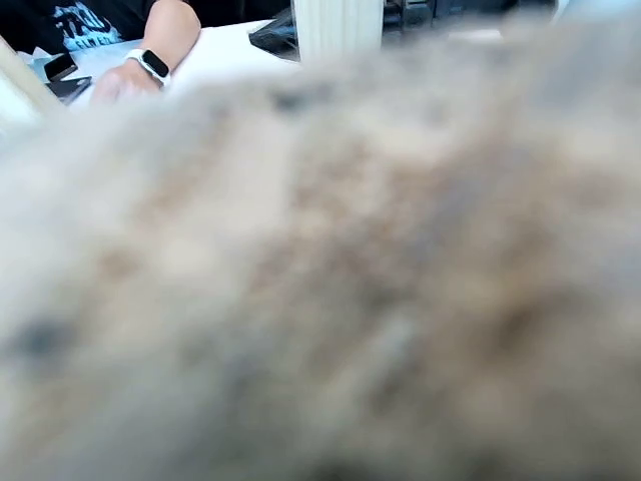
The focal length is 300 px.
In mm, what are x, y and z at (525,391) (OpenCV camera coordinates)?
(39, 26, 61)

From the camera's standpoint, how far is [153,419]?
6.5 cm

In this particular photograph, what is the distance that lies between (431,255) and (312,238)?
32 mm

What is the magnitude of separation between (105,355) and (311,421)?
5.4 cm

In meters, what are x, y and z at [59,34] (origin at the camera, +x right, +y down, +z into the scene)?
(-0.599, -0.499, 0.657)

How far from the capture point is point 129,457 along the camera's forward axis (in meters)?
0.064

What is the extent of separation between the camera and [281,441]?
6.5cm

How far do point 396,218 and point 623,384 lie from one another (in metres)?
0.064

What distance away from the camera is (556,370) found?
0.065 metres

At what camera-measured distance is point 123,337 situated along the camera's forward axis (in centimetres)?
7.7

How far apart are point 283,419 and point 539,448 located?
4.9cm

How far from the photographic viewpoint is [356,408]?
62 mm

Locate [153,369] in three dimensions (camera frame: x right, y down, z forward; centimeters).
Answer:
(-4.1, 2.6, 7.1)

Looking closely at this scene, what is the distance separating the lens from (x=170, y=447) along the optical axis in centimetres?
6.2

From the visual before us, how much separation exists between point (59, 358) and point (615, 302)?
13.6 centimetres

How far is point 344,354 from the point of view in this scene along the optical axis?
6.8 centimetres

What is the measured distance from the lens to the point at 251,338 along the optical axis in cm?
7.2

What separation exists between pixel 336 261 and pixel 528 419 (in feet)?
0.172

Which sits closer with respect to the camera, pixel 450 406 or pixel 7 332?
pixel 450 406
